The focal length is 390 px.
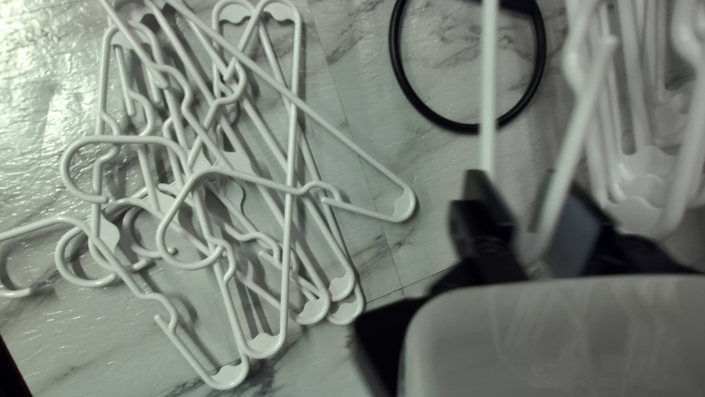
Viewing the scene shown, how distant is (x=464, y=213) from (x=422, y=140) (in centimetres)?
23.1

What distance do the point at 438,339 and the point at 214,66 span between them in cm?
29.7

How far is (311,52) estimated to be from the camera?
32.8cm

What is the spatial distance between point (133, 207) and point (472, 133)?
29.7 cm

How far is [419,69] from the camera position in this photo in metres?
0.354

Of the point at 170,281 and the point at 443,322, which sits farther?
the point at 170,281

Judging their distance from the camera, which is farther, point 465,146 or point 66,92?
point 465,146

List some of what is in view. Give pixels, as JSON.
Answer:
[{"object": "slim white hanger", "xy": [573, 146]}]

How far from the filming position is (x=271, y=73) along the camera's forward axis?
0.320 metres

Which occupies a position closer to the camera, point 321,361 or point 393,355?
point 393,355

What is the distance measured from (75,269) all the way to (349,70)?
26.7cm

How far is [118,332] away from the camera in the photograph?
303 mm

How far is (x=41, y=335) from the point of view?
11.42 inches

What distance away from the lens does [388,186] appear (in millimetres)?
353

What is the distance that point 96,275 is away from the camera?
0.975 feet

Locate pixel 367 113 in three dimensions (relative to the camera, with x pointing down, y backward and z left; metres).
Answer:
(-0.079, -0.344, -0.012)

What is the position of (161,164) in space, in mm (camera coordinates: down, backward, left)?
(-29, -299, 148)

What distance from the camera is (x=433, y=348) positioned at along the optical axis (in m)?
0.068
